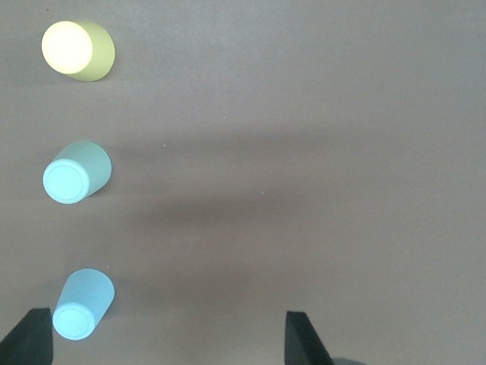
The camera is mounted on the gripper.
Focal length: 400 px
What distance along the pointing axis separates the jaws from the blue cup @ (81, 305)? 34 cm
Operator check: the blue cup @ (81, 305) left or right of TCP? Left
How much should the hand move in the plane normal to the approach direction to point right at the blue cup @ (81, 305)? Left by 14 cm / down by 15 cm
